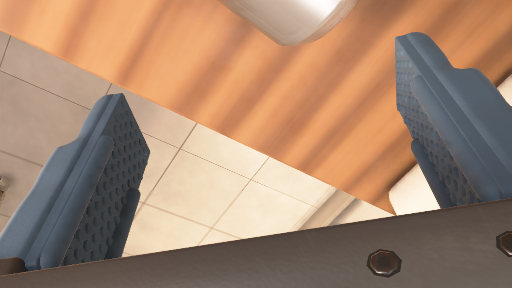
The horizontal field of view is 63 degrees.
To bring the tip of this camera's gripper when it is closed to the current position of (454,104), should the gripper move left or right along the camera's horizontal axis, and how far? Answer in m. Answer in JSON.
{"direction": "right", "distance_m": 0.046}

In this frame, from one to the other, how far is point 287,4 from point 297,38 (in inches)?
0.98

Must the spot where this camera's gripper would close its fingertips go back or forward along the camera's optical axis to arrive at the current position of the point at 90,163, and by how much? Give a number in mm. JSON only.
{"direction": "back", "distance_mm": 35}

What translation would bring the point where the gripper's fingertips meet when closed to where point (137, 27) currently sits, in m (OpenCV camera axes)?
(-0.090, -0.071, 0.161)

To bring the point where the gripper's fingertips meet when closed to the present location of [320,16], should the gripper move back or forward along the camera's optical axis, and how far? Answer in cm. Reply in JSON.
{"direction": "forward", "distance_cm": 7.7}

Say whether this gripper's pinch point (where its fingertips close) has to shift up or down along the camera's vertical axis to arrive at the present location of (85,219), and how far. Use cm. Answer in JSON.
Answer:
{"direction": "down", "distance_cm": 3.6}

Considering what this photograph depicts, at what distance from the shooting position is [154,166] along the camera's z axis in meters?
1.524

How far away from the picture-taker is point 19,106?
4.374 feet

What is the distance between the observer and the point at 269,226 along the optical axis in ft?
5.796

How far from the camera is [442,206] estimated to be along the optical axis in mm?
109

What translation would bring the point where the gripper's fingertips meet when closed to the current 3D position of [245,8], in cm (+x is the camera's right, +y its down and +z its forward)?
(-0.8, -6.0, 8.4)

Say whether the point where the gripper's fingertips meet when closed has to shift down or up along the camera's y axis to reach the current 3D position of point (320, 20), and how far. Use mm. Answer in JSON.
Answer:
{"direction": "up", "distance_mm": 52}

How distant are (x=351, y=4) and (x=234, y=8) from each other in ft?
0.217

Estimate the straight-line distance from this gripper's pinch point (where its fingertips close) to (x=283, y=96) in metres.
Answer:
0.210

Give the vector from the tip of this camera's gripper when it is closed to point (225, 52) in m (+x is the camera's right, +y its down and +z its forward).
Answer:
(-0.026, -0.056, 0.179)

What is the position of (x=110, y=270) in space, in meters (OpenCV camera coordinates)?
(-0.024, 0.021, 0.070)

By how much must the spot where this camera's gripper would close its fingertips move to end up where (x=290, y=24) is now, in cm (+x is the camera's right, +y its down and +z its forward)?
(1.7, -5.1, 8.4)

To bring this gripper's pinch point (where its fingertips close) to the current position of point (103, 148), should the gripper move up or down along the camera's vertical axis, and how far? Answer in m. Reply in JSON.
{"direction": "down", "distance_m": 0.018}

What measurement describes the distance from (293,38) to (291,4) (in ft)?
0.082

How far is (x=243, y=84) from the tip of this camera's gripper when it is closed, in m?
0.201
